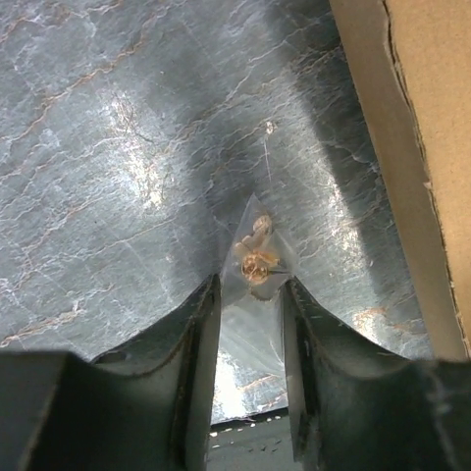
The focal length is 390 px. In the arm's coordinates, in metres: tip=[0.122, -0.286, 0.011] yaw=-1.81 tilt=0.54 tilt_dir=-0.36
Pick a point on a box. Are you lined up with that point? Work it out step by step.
Box: at (459, 78)
Where the gripper would land: (249, 285)
Error right in the image ≈ 0.069 m
Error up in the image ≈ 0.075 m
Image right, in the arm's axes = (cos(yaw), sin(yaw)) = (cos(-1.81), sin(-1.81)) = (-0.237, -0.972)
Image up, in the arm's axes = (-sin(yaw), cos(yaw)) = (0.972, -0.237)
Move = error right * image right + error up * image up = 0.069 * (-0.237, -0.972) + 0.075 * (0.972, -0.237) = (0.057, -0.085) m
Goal = tip + move = (0.122, -0.286) + (0.057, -0.085) = (0.179, -0.371) m
Distance to move = sqrt(0.057^2 + (-0.085)^2) = 0.102 m
Lined up (within 0.02 m)? 0.102 >= 0.02, so no
